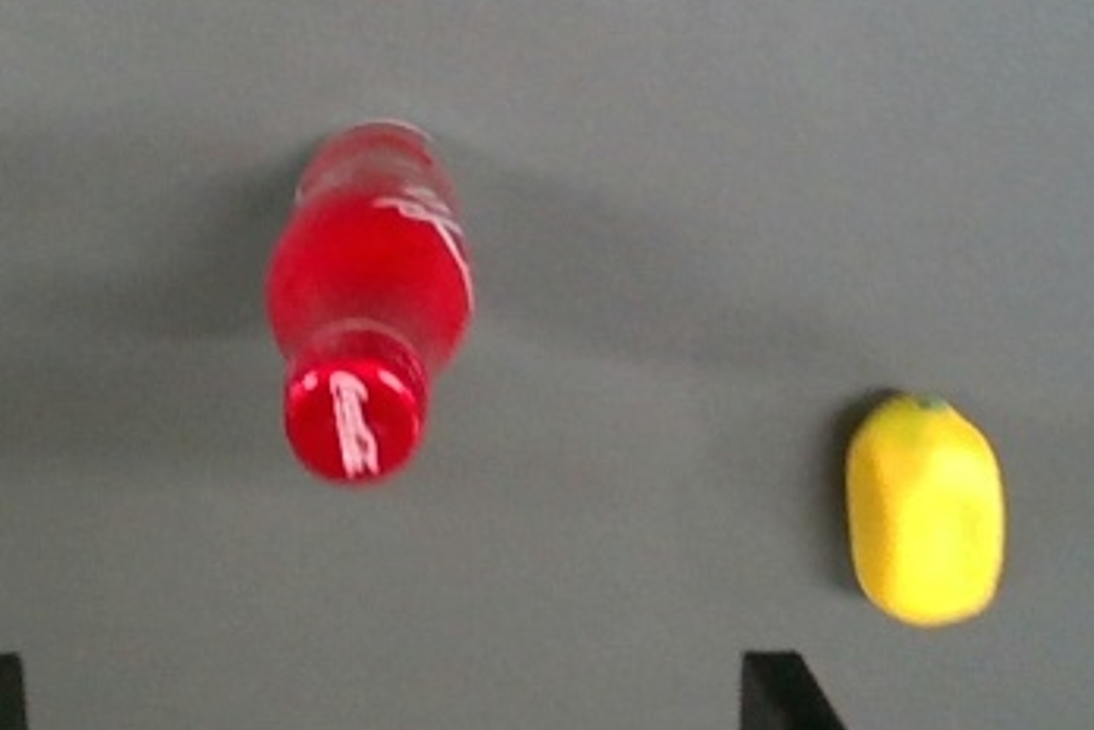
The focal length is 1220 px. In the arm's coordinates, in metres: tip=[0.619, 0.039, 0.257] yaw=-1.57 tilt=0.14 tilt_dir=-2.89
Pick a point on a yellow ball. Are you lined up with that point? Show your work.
Yellow ball: at (925, 505)
Going straight down, the gripper lands at: (380, 434)
Error right in the picture ≈ 0.172 m
Error up in the picture ≈ -0.092 m
Picture right, in the arm's axes = (cos(yaw), sin(yaw)) = (cos(-1.57), sin(-1.57)) = (0.001, -1.000)
Picture up, in the arm's axes = (-sin(yaw), cos(yaw)) = (1.000, 0.001)
Move = error right × picture right + error up × picture up = 0.172 × (0.001, -1.000) + (-0.092) × (1.000, 0.001) = (-0.092, -0.172) m
Target = tip + move = (0.619, 0.039) + (-0.092, -0.172) = (0.527, -0.133) m
Length of the move = √((-0.092)² + (-0.172)²) = 0.195 m
Lined up (within 0.02 m)? 0.195 ≥ 0.02, so no
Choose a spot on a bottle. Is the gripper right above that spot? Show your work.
Bottle: at (359, 300)
Going straight down, the gripper lands at: (380, 434)
Error right in the picture ≈ -0.004 m
Error up in the picture ≈ 0.018 m
Picture right, in the arm's axes = (cos(yaw), sin(yaw)) = (cos(-1.57), sin(-1.57)) = (0.001, -1.000)
Picture up, in the arm's axes = (-sin(yaw), cos(yaw)) = (1.000, 0.001)
Move = error right × picture right + error up × picture up = -0.004 × (0.001, -1.000) + 0.018 × (1.000, 0.001) = (0.018, 0.004) m
Target = tip + move = (0.619, 0.039) + (0.018, 0.004) = (0.637, 0.043) m
Length of the move = √(0.018² + 0.004²) = 0.018 m
Lined up (within 0.02 m)? 0.018 < 0.02, so yes
